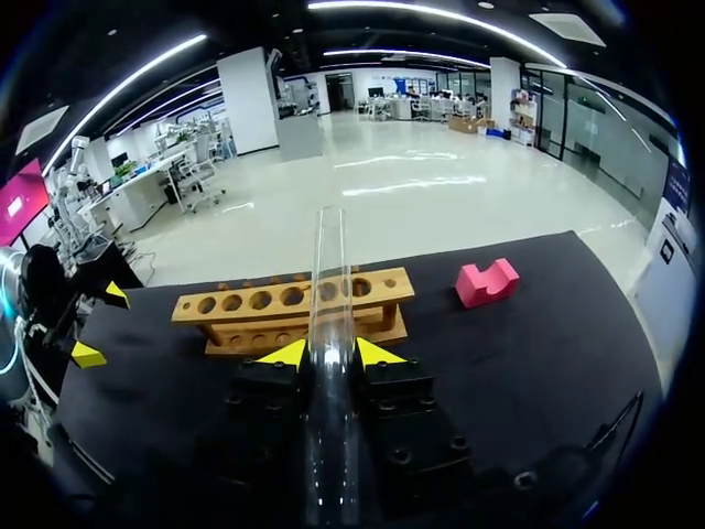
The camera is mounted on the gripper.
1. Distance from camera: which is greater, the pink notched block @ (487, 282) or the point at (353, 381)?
The pink notched block @ (487, 282).
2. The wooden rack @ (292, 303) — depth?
I'd estimate 20.8 centimetres.
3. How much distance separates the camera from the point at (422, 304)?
The depth is 27.5 centimetres.
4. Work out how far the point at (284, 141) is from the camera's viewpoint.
Somewhere near 325.0 centimetres.
